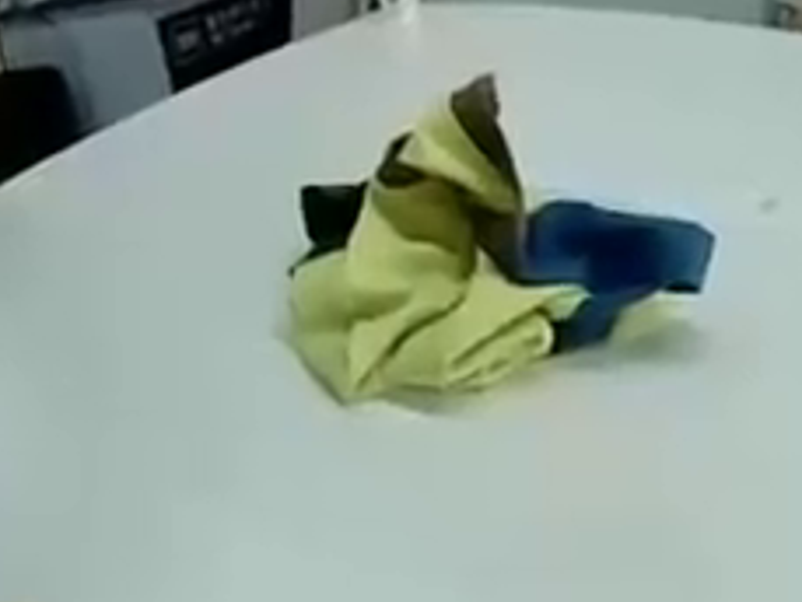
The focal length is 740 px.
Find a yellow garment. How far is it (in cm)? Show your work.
Location: (408, 309)
Edge pixels: (293, 317), (524, 215)
Apparent size = sqrt((524 - 293)**2 + (317 - 215)**2) = 253 px
Actual size ~ 13.2 cm
Depth = focal length * actual size / apparent size = 740 * 13.2 / 253 = 38.6 cm
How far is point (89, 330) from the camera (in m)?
0.43
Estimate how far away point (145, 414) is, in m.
0.36
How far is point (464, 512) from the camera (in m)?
0.29
